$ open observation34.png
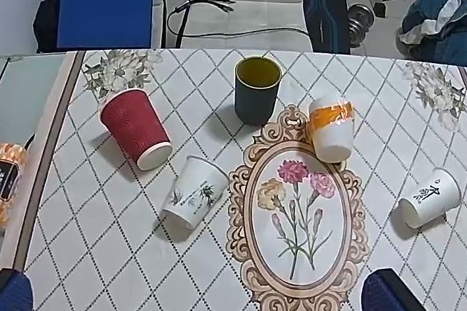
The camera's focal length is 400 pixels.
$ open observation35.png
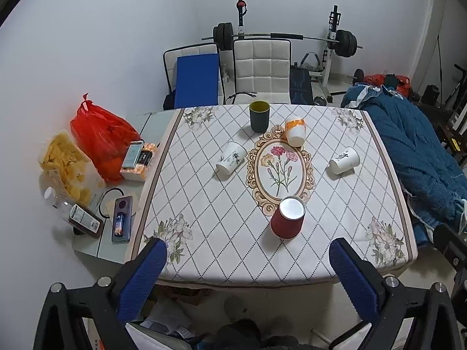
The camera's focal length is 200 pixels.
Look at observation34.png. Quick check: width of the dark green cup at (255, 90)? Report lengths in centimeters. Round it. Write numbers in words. seven centimetres
